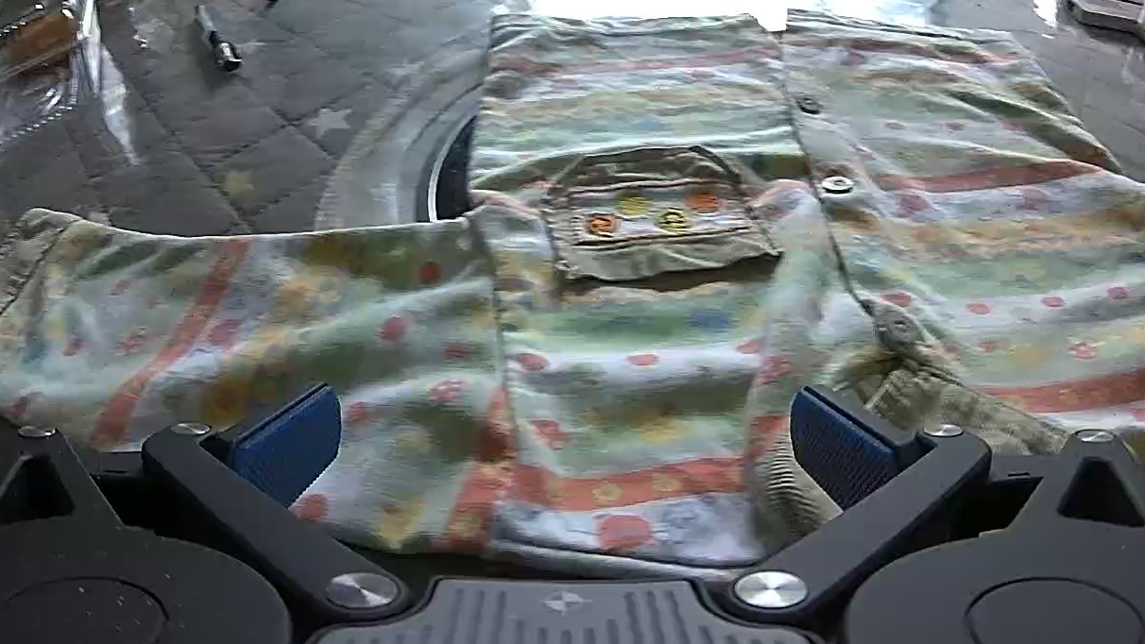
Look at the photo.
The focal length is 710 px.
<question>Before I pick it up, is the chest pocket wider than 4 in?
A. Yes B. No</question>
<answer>B</answer>
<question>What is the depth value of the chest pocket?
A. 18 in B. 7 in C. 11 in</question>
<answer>C</answer>
